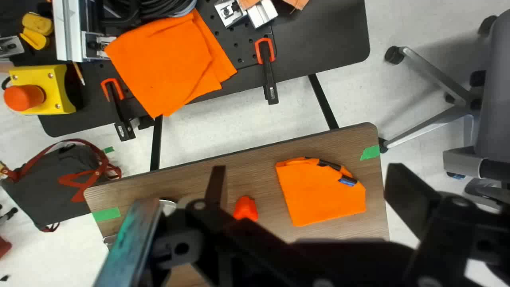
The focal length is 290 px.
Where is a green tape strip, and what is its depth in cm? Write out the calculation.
Position in the image: (110, 213)
Opposite edges: (93, 217), (119, 211)
Size in the image = √((119 − 93)² + (217 − 211)²) = 27 px
True size ≈ 5.9 cm
Depth = focal length × true size ÷ size in the image = 290 × 5.9 ÷ 27 = 63.4 cm
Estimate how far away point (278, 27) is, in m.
0.53
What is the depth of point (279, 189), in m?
0.62
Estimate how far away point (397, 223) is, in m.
1.51
